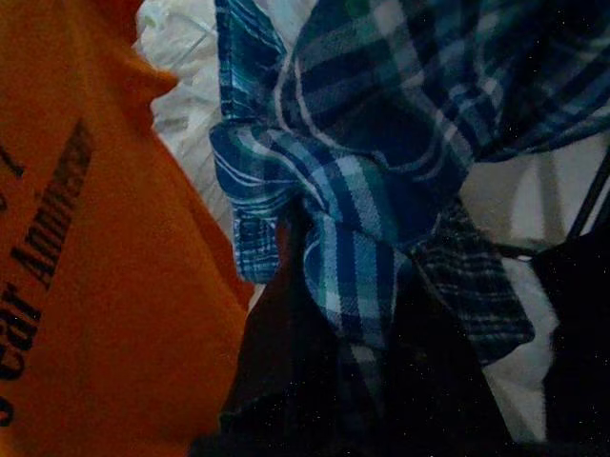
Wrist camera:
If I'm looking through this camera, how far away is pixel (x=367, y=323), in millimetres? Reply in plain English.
Estimated at 58 mm.
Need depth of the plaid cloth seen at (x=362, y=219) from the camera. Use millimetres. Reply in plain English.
About 57 mm.
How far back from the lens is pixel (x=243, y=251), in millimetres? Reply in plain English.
The camera is 139 mm from pixel (x=243, y=251).
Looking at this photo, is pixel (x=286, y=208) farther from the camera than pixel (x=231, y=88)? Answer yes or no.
no
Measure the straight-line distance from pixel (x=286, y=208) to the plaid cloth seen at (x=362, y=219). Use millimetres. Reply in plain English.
Somewhere around 30 mm.
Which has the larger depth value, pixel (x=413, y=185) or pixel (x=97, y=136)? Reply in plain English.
Pixel (x=97, y=136) is more distant.
